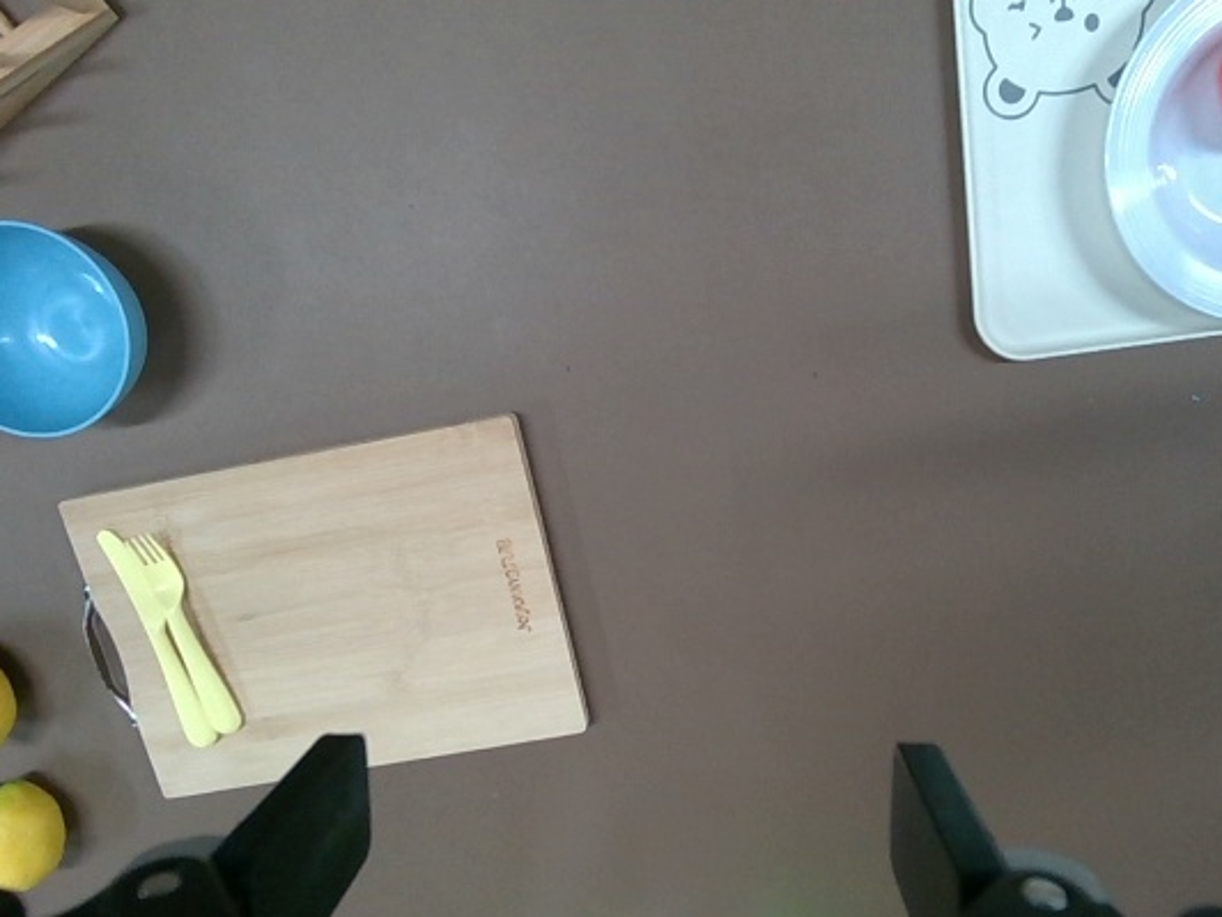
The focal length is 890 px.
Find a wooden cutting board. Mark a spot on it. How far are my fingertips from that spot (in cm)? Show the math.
Where the fingertips would meet: at (631, 792), depth ≈ 16.4 cm
Wooden cutting board: at (370, 596), depth ≈ 63.2 cm
Ahead = object depth - fingertip depth = 63.2 - 16.4 = 46.8 cm
Right of the fingertips ≈ -21.4 cm
Down from the fingertips ≈ 3.8 cm
Straight-line distance = √(ahead² + right² + down²) = √(46.8² + (-21.4)² + 3.8²) = 51.6 cm
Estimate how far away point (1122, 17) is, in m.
0.552
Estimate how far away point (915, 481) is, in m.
0.620
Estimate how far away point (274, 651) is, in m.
0.642
